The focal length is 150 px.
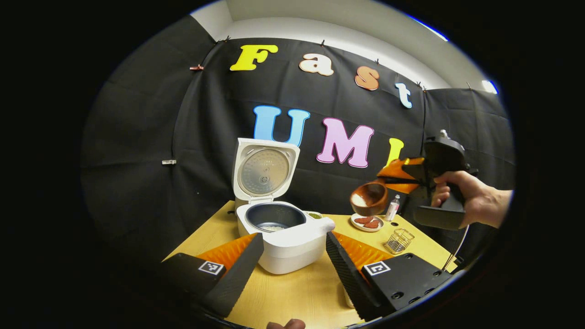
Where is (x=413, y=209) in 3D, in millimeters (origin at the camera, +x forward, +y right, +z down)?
(890, 1049, 409)

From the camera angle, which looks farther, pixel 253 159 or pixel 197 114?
pixel 197 114

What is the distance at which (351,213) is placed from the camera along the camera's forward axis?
2.988 ft

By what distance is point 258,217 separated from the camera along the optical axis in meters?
0.50

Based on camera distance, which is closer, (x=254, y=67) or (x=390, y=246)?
(x=390, y=246)

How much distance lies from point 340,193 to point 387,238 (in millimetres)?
443

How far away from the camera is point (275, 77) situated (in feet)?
2.44

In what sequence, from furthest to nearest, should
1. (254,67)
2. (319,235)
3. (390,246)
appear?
(254,67)
(390,246)
(319,235)

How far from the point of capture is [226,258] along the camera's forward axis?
0.08 metres

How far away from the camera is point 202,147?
752 mm

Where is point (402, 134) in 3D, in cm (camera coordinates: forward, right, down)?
(84.3, 82.9, -28.4)

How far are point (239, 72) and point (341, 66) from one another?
2.253 ft

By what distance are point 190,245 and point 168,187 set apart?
528 millimetres

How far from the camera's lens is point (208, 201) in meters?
0.81

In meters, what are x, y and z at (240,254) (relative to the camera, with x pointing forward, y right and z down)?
(0.095, -0.043, 0.081)

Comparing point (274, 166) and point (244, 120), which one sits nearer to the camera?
point (274, 166)

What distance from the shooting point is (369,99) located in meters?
0.80

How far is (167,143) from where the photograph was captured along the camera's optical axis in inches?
24.30

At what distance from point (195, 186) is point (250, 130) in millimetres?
533

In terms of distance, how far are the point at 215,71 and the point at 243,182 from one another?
86.7 centimetres

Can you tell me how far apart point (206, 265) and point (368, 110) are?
1059mm

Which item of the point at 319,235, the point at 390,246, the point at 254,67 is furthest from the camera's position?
the point at 254,67

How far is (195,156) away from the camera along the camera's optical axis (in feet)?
2.46
